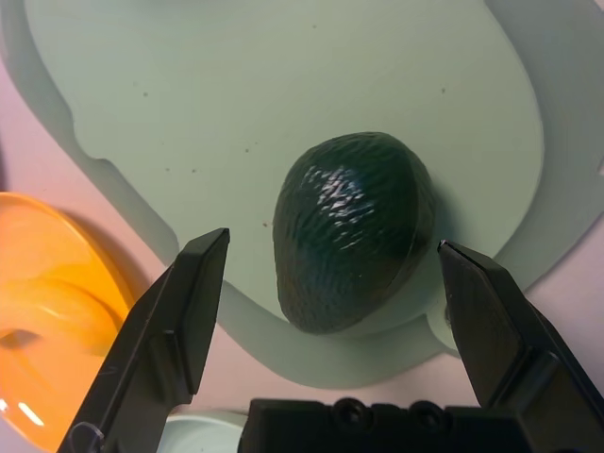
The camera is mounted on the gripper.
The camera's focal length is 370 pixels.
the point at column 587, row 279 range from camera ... 0.14 metres
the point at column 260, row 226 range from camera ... 0.19 metres
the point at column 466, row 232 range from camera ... 0.16 metres
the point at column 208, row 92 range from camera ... 0.19 metres
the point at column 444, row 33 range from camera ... 0.14 metres
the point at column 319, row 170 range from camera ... 0.11 metres
